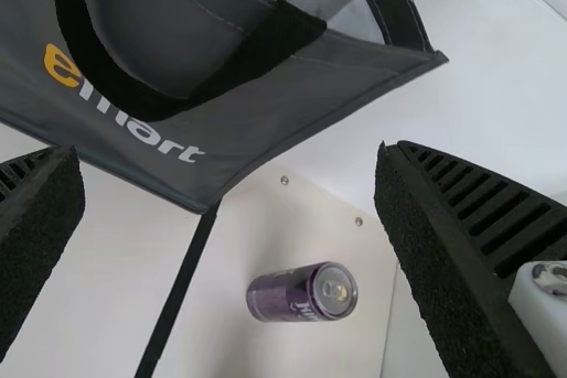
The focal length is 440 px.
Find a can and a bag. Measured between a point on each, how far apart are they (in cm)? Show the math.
Can: pixel (301, 293), depth ~ 44.0 cm
Bag: pixel (171, 8), depth ~ 22.8 cm
Offset in the image plane ~ 24.8 cm
Depth offset = 44.0 - 22.8 = 21.2 cm
Straight-line distance = sqrt(offset in the image plane**2 + depth offset**2) = sqrt(24.8**2 + 21.2**2) = 32.6 cm
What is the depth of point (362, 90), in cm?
26.4
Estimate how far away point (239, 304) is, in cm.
53.8
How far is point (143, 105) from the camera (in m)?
0.293
